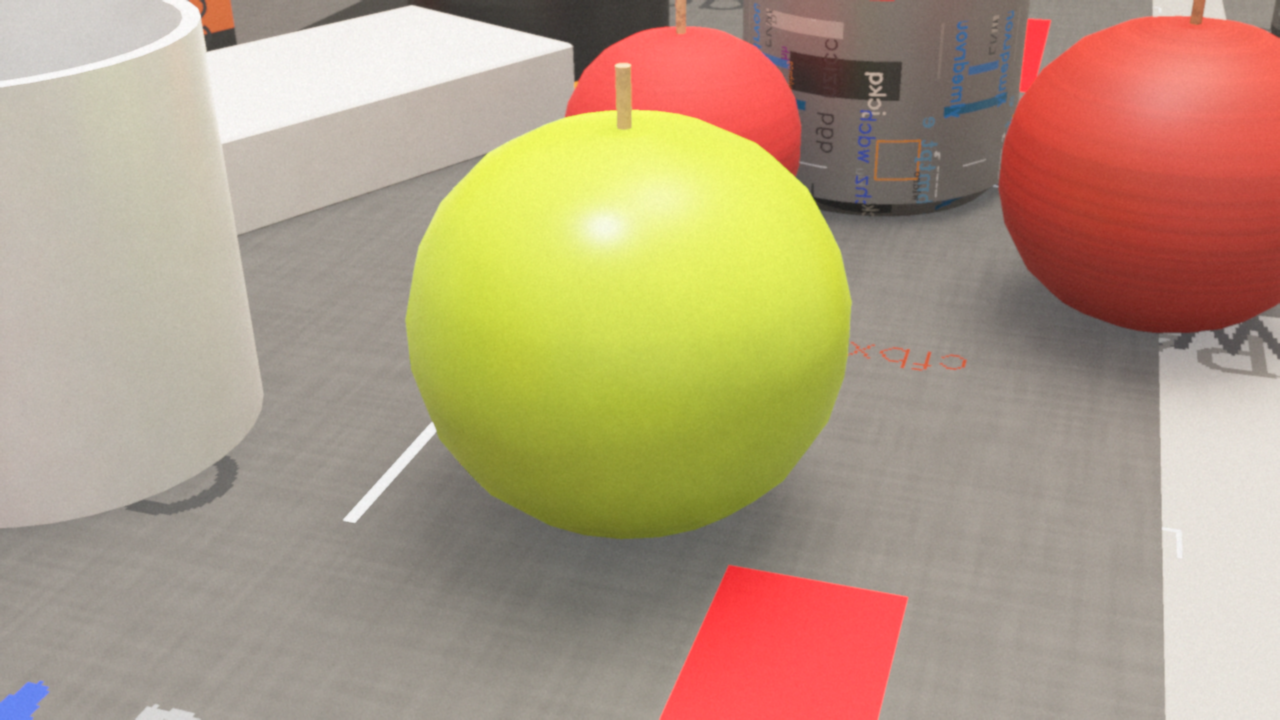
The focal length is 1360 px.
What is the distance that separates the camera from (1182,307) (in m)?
0.281

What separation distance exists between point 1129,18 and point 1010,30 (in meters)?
0.236

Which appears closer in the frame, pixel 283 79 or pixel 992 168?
pixel 992 168

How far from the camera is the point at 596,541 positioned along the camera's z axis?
0.239 m

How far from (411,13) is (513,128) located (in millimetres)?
78

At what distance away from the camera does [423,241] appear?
22.9 centimetres

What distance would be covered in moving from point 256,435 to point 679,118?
11.0 centimetres

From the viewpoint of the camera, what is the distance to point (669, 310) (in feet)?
0.653

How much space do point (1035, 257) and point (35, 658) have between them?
210 mm

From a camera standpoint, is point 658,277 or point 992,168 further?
point 992,168

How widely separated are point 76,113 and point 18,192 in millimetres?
16

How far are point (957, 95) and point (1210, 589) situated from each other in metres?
0.167

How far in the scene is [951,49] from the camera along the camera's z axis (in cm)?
34.6

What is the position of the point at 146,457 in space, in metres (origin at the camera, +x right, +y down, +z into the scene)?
(-0.091, 0.018, 0.251)

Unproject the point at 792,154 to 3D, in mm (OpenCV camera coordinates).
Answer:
(37, -50, 331)

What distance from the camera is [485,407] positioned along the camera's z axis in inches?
8.21

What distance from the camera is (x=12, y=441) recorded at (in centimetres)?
23.8

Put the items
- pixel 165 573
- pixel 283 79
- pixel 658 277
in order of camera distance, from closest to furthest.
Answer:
1. pixel 658 277
2. pixel 165 573
3. pixel 283 79

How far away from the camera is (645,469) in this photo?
0.678 ft

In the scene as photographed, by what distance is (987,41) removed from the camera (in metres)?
0.350

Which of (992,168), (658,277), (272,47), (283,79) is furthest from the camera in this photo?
(272,47)

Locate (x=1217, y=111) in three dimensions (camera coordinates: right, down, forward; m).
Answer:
(0.113, -0.049, 0.266)
